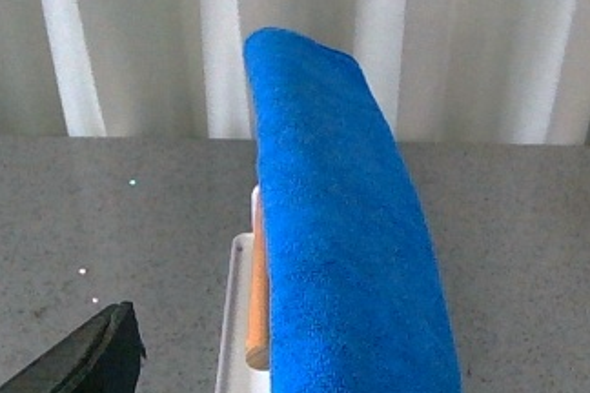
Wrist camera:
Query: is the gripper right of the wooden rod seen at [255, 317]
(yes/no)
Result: Yes.
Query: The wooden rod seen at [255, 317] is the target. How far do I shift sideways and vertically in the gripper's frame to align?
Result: 2.2 inches left; 5.7 inches down.
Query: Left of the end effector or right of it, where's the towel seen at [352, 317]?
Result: Left.
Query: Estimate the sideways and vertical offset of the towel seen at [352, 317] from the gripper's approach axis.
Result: 0.5 inches left; 5.2 inches down.
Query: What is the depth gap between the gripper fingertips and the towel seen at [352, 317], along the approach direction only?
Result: 6.2 inches.
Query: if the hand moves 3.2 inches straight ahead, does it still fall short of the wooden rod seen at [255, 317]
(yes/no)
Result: Yes.
